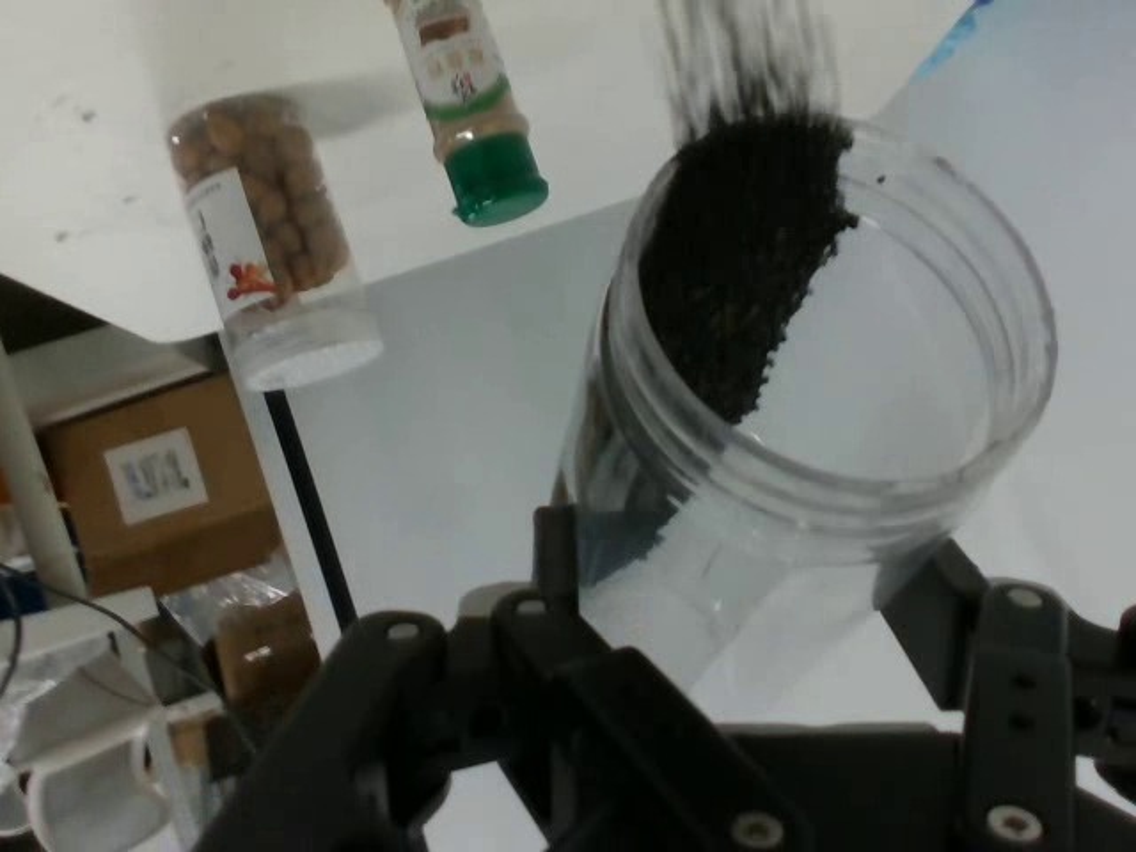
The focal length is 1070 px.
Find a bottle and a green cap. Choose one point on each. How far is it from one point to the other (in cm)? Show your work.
Bottle: pixel (480, 125), depth ~ 39.4 cm
Green cap: pixel (499, 185), depth ~ 39.4 cm
Offset across the image ~ 2.3 cm
Depth offset = 39.4 - 39.4 = 0.0 cm
Total distance = sqrt(offset across the image**2 + depth offset**2) = sqrt(2.3**2 + 0.0**2) = 2.3 cm
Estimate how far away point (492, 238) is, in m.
0.818
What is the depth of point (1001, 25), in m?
1.008
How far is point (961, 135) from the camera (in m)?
1.016
